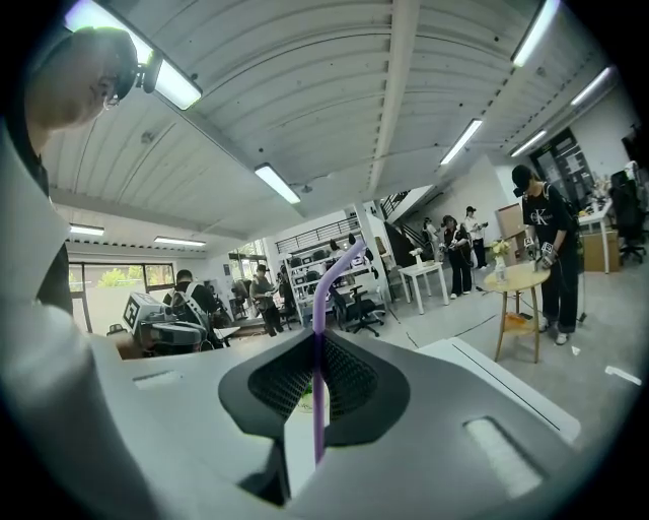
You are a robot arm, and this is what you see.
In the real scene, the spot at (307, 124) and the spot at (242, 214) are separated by 2.45 meters, point to point.
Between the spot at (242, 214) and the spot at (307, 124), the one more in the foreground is the spot at (307, 124).
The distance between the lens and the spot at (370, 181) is 3.24 meters.
